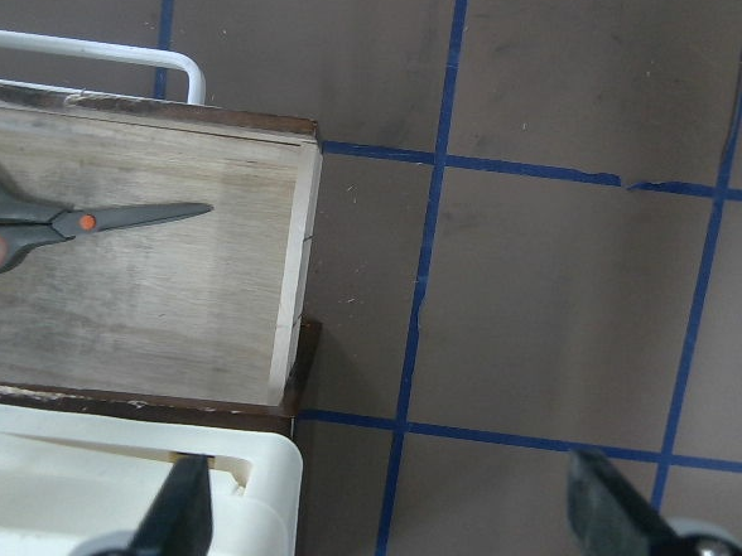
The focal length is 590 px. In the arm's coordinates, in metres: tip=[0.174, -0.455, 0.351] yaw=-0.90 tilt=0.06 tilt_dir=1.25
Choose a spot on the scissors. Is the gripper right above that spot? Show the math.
Scissors: pixel (0, 227)
Going straight down, the gripper lands at: (371, 299)
Error right in the image ≈ -0.241 m
Error up in the image ≈ 0.070 m
Image right, in the arm's axes = (cos(yaw), sin(yaw)) = (cos(-0.90), sin(-0.90)) = (0.622, -0.783)
Image up, in the arm's axes = (-sin(yaw), cos(yaw)) = (0.783, 0.622)
Move = error right × image right + error up × image up = -0.241 × (0.622, -0.783) + 0.070 × (0.783, 0.622) = (-0.095, 0.232) m
New position = tip + move = (0.174, -0.455) + (-0.095, 0.232) = (0.079, -0.223) m
Distance to move = √((-0.095)² + 0.232²) = 0.251 m
Lined up (within 0.02 m)? 0.251 ≥ 0.02, so no
